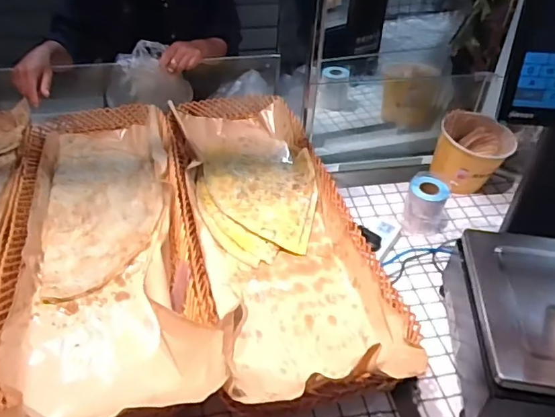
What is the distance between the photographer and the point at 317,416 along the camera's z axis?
75.0 cm

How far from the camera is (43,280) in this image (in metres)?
0.848

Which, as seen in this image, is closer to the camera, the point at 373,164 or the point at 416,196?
the point at 416,196

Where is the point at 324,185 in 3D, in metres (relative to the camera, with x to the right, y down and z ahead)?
(0.094, -0.046, 1.026)

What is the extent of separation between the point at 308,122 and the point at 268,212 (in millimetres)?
318

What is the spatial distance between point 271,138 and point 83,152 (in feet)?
1.424

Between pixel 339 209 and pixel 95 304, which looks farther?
pixel 339 209

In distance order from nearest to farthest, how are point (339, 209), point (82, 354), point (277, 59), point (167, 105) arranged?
point (82, 354), point (339, 209), point (167, 105), point (277, 59)

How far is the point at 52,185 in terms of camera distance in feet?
3.219

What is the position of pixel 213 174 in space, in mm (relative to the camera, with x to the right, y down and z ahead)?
(-138, -73, 1078)

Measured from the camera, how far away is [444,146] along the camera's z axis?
115.9 centimetres

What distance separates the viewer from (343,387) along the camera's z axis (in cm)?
69.5

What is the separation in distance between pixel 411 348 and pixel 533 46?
0.452 m

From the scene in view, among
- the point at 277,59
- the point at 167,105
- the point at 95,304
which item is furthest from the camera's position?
the point at 277,59

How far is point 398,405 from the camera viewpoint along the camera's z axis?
2.673ft

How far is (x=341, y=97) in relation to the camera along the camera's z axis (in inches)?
57.30

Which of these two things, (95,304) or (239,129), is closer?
(95,304)

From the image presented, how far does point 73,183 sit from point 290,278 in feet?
1.550

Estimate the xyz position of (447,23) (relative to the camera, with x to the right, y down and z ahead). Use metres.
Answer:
(0.691, -0.753, 2.056)

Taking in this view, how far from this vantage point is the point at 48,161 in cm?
101.5

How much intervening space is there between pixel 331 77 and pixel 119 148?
2.091 feet

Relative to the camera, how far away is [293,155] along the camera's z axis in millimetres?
1144

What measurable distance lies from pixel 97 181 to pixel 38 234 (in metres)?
0.170
